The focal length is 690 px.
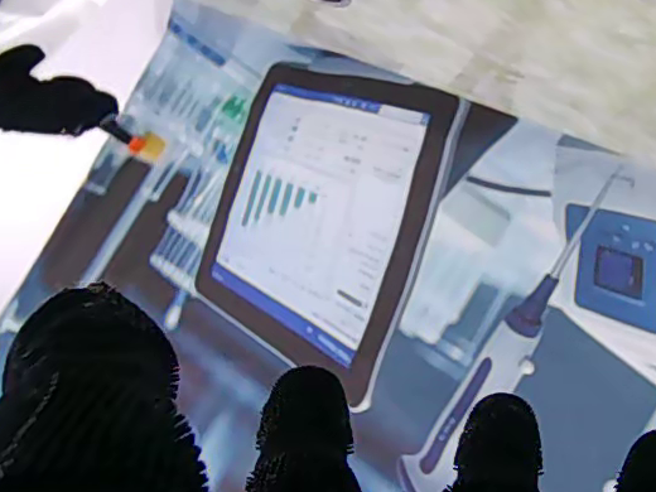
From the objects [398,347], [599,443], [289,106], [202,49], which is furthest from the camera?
[202,49]

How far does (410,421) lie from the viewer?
2.188 ft

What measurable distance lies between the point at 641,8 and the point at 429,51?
0.289m

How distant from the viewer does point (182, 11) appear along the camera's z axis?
1066 mm

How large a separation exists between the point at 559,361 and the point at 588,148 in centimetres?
21.4

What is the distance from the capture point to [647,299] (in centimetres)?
55.2

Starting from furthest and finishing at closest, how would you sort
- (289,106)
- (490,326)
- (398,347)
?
(289,106)
(398,347)
(490,326)

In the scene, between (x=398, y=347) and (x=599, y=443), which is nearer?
(x=599, y=443)

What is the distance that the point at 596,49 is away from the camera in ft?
1.269

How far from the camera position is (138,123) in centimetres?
111.7

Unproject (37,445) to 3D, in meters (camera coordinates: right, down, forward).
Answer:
(-0.029, 0.021, 0.077)

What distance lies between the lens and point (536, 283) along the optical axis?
630 millimetres

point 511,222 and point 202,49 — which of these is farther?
point 202,49

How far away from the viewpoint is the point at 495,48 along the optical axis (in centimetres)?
48.4

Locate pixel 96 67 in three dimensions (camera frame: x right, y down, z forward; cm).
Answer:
(-44.7, -35.2, 151.1)

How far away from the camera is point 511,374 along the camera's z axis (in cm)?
61.0

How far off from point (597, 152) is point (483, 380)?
24.6cm

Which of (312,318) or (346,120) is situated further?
(346,120)

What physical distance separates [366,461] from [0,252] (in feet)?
3.997

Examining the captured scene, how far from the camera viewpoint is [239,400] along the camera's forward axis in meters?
0.834

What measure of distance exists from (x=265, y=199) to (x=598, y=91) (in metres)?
0.557

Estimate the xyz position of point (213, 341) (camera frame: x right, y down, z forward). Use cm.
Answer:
(-13.7, 12.1, 90.3)
